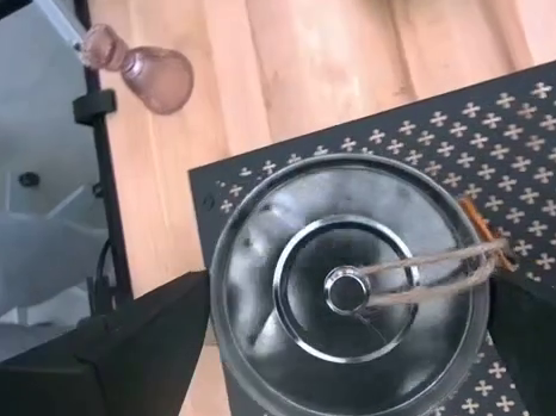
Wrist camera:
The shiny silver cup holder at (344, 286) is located 0.5 cm from the end effector's fingertips.
